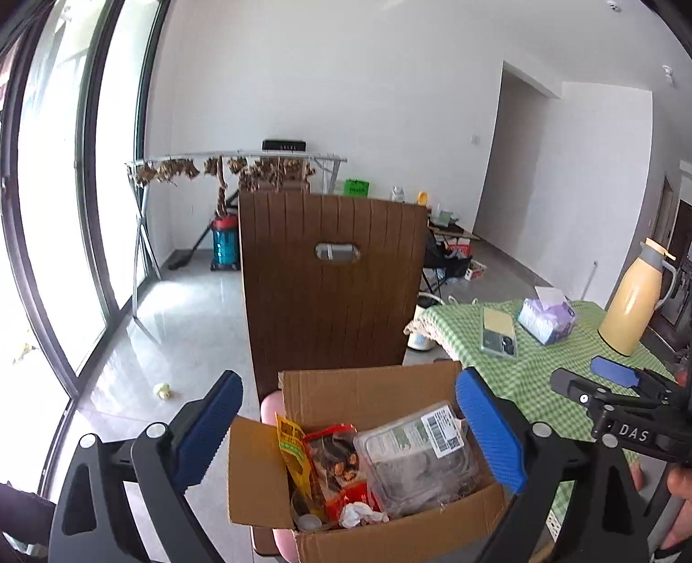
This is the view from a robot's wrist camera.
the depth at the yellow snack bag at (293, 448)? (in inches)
11.7 in.

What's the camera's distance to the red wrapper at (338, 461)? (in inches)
12.5 in.

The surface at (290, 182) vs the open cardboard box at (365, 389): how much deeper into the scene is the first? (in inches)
51.6 in.

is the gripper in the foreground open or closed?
open, jaws spread apart

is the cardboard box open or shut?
the cardboard box is open, with its flaps folded out.

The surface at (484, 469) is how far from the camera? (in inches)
12.9 in.

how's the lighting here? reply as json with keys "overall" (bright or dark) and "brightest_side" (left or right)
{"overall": "bright", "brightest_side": "left"}

